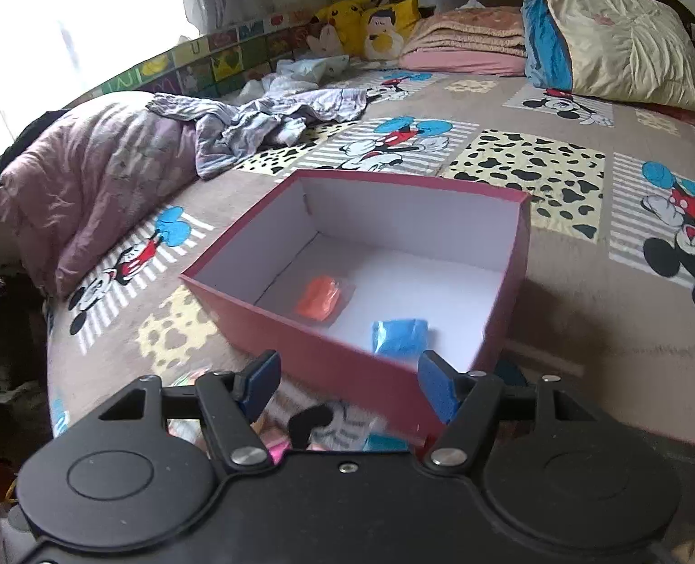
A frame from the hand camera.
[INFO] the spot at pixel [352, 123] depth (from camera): 79.3 cm
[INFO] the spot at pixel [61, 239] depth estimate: 61.1 cm
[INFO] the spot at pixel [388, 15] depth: 126.2 cm
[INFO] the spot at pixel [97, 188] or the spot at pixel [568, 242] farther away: the spot at pixel [97, 188]
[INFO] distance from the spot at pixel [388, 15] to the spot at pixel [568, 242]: 155.9 cm
